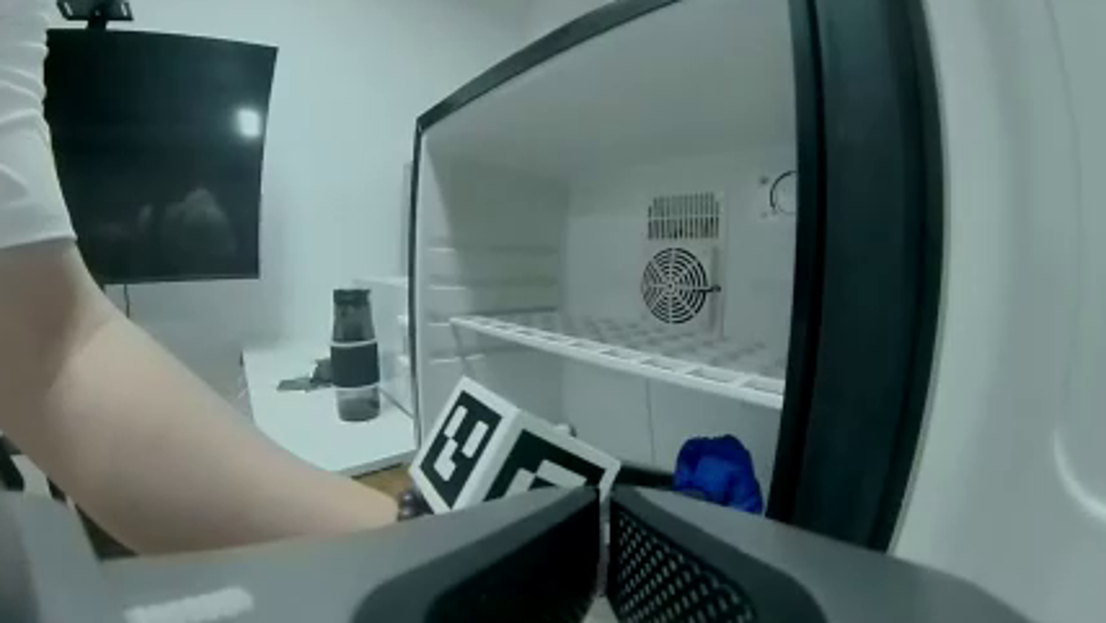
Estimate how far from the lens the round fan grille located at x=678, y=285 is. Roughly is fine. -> 0.41 meters
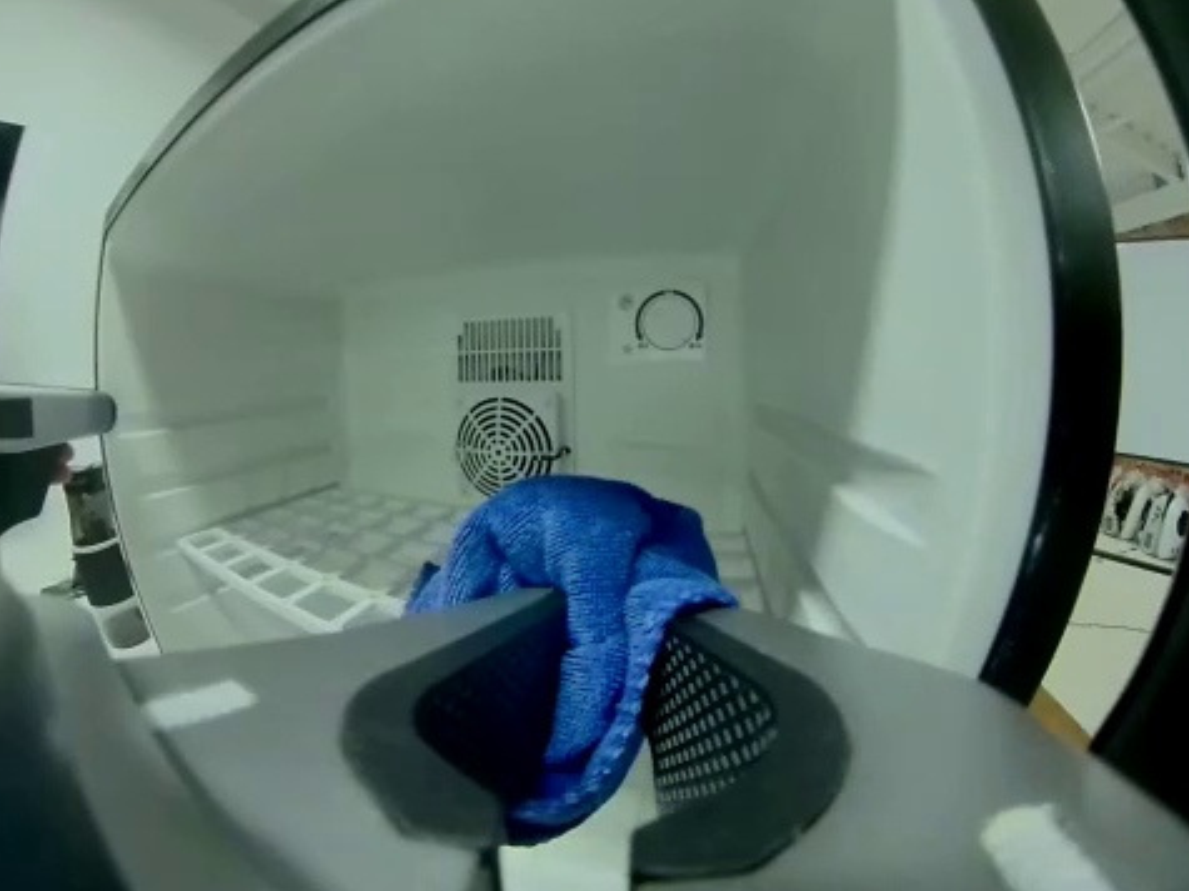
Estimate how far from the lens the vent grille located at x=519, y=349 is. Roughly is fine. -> 0.28 meters
